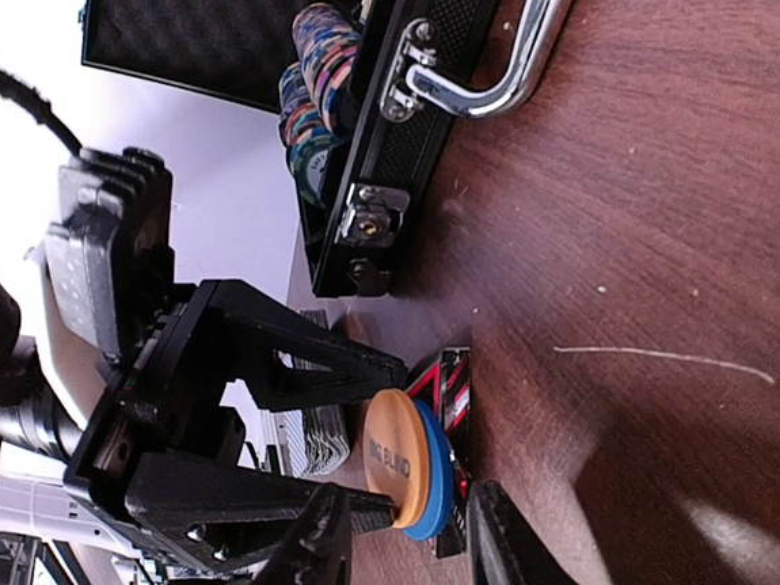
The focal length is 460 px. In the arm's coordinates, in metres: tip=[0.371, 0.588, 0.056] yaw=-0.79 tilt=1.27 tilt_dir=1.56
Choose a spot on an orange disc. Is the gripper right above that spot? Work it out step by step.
Orange disc: at (396, 439)
Where the gripper would land: (531, 486)
Error right in the image ≈ -0.042 m
Error up in the image ≈ 0.013 m
Image right, in the arm's axes = (cos(yaw), sin(yaw)) = (cos(-0.79), sin(-0.79)) = (0.704, -0.710)
Image up, in the arm's axes = (-sin(yaw), cos(yaw)) = (0.710, 0.704)
Move = error right × image right + error up × image up = -0.042 × (0.704, -0.710) + 0.013 × (0.710, 0.704) = (-0.020, 0.039) m
Target = tip + move = (0.371, 0.588) + (-0.020, 0.039) = (0.351, 0.627) m
Distance to move = √((-0.020)² + 0.039²) = 0.044 m
Lined up (within 0.02 m)? 0.044 ≥ 0.02, so no
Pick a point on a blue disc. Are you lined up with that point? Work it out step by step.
Blue disc: at (441, 500)
Where the gripper would land: (531, 486)
Error right in the image ≈ -0.023 m
Error up in the image ≈ -0.005 m
Image right, in the arm's axes = (cos(yaw), sin(yaw)) = (cos(-0.79), sin(-0.79)) = (0.704, -0.710)
Image up, in the arm's axes = (-sin(yaw), cos(yaw)) = (0.710, 0.704)
Move = error right × image right + error up × image up = -0.023 × (0.704, -0.710) + (-0.005) × (0.710, 0.704) = (-0.020, 0.013) m
Target = tip + move = (0.371, 0.588) + (-0.020, 0.013) = (0.351, 0.601) m
Distance to move = √((-0.020)² + 0.013²) = 0.024 m
Lined up (within 0.02 m)? 0.024 ≥ 0.02, so no
